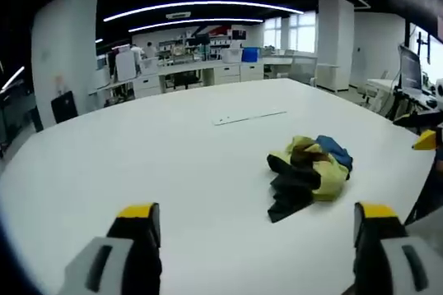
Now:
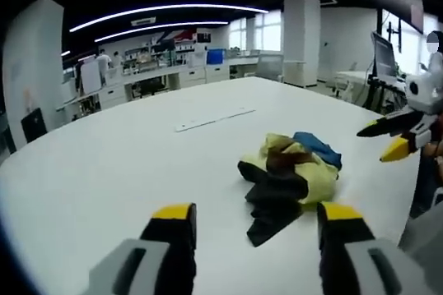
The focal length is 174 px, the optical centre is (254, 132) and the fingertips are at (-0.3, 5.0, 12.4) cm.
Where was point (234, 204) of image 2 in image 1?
[259, 188]
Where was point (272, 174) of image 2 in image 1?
[295, 167]
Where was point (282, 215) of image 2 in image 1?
[297, 200]
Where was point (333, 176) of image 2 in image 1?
[344, 175]
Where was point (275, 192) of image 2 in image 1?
[295, 182]
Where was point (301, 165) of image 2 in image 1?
[318, 163]
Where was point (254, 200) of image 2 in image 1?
[278, 186]
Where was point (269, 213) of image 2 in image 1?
[288, 197]
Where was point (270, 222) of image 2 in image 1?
[288, 204]
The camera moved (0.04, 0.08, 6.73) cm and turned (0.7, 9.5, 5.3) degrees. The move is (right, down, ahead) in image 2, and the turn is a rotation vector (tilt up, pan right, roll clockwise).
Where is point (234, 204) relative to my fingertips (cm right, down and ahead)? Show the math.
Same point in image 1: (259, 188)
Lens distortion: too large to triangulate
Depth by eye ≈ 26.7 cm
Right of the camera ≈ -3.3 cm
Down from the camera ≈ 11.8 cm
From the fingertips = (right, down, depth) - fingertips = (-3.3, 11.8, 26.7) - (-0.3, 5.0, 12.4) = (-3.0, 6.8, 14.3) cm
Between the fingers? no
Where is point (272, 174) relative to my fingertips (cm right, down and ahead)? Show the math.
Same point in image 1: (295, 167)
Lens distortion: small
Corrected for the turn = (295, 167) rotated by (-0.7, -9.5, -5.3) degrees = (269, 166)
Shift in y = 166 - 174 = -8 px, too small to triangulate
Depth by eye ≈ 26.2 cm
Right of the camera ≈ 2.8 cm
Down from the camera ≈ 6.5 cm
From the fingertips = (right, down, depth) - fingertips = (2.8, 6.5, 26.2) - (-0.3, 5.0, 12.4) = (3.1, 1.5, 13.8) cm
Between the fingers? no
